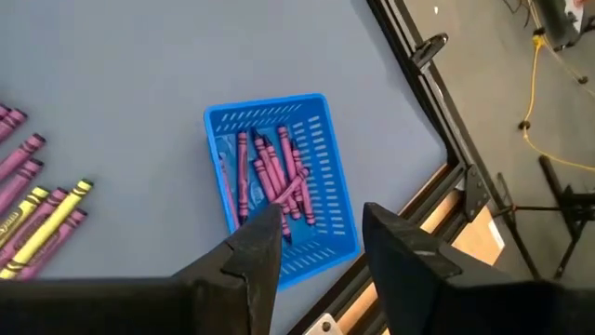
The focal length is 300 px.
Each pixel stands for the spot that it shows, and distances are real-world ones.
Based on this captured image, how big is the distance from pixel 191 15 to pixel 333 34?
0.529 ft

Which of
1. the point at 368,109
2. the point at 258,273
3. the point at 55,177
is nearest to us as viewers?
the point at 258,273

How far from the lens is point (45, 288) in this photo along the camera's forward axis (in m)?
0.03

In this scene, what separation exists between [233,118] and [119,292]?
9.06 inches

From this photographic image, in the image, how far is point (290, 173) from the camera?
0.30 metres

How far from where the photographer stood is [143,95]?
257mm

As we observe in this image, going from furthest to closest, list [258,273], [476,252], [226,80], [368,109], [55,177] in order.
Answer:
[476,252] > [368,109] > [226,80] > [55,177] > [258,273]

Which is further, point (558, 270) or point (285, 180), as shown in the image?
point (558, 270)

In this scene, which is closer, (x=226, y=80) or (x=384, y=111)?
(x=226, y=80)

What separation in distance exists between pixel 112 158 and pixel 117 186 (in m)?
0.02

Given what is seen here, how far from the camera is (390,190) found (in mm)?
374

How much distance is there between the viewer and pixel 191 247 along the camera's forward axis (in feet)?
0.86

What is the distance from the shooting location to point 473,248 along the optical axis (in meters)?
0.44

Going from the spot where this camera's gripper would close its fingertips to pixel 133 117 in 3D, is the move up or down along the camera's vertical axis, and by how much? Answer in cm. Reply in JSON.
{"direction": "up", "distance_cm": 5.8}

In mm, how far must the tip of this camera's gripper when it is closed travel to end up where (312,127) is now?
191

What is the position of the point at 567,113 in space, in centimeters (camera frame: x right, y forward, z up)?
(224.5, 248.4, 43.5)

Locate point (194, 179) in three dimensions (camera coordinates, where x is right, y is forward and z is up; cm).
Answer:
(-9.1, 27.0, -1.2)

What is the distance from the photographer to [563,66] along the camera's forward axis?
8.271ft

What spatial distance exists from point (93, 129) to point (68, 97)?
0.03 metres

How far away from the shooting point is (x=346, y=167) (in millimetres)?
347

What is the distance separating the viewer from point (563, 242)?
2247 mm

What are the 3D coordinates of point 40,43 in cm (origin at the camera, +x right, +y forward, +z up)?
(-19.4, 22.7, 9.2)

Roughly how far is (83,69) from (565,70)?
343.1 centimetres

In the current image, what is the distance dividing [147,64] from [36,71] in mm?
76

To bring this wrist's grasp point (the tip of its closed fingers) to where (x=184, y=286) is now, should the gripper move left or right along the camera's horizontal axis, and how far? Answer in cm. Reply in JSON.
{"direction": "left", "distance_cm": 2.4}

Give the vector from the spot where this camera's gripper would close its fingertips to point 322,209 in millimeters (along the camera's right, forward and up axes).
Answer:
(15, 196, -26)

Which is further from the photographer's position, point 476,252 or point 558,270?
point 558,270
